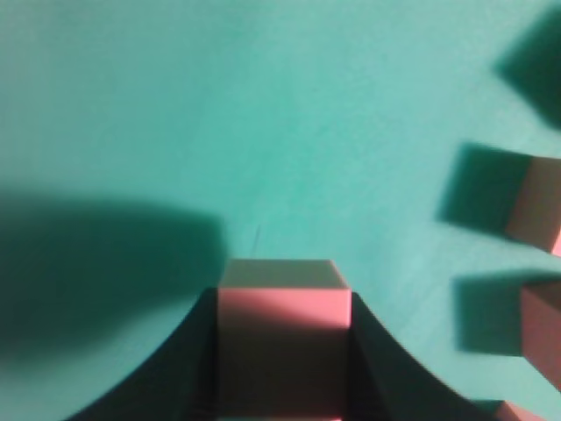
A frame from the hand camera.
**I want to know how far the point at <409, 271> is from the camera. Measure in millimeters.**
Approx. 161 millimeters

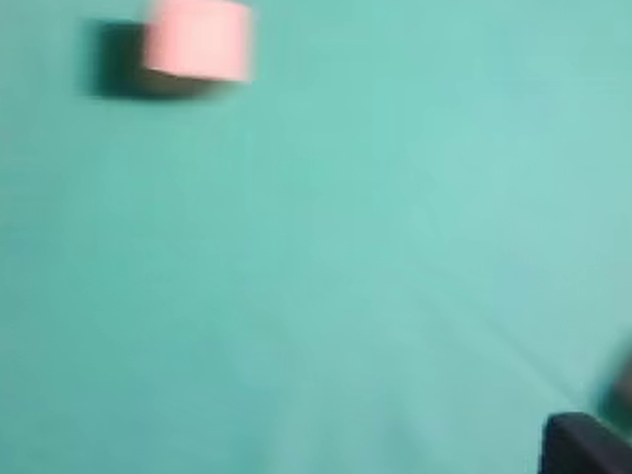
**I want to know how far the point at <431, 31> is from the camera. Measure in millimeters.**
Approx. 405 millimeters

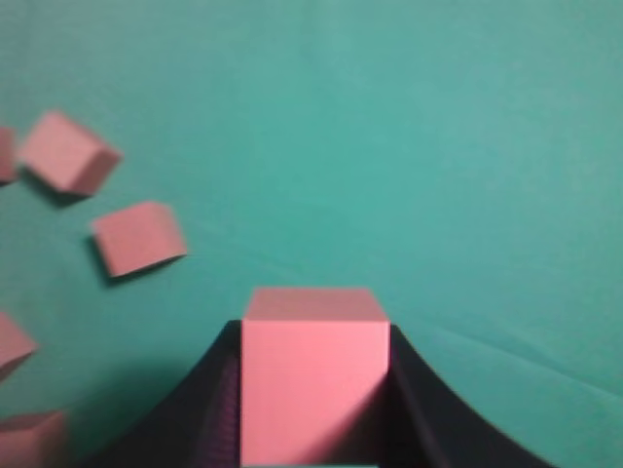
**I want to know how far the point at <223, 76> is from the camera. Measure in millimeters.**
Approx. 269 millimeters

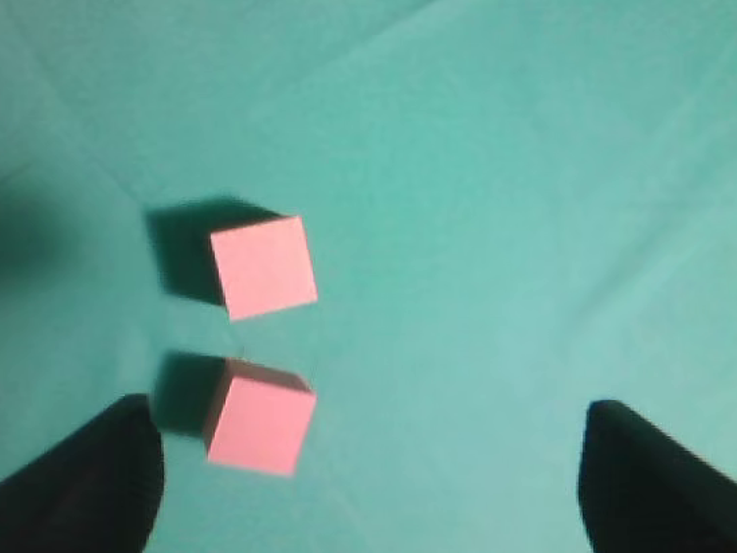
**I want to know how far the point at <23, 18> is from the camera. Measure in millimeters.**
Approx. 214 millimeters

